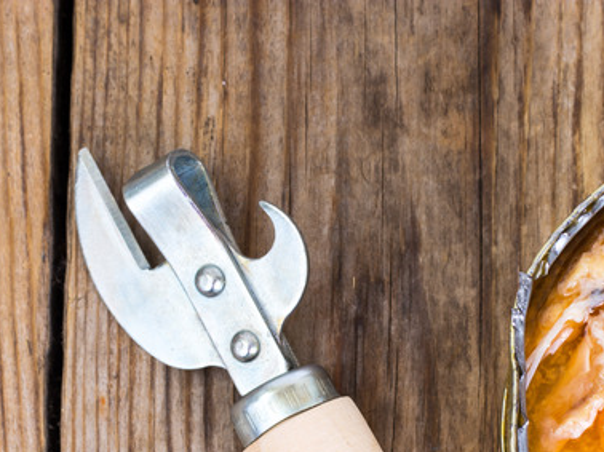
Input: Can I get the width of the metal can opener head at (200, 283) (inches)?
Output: Approximately 1.2 inches.
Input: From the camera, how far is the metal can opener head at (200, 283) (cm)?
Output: Depth: 20.1 centimetres.
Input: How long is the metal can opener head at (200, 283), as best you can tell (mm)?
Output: Around 55 millimetres, longest side.
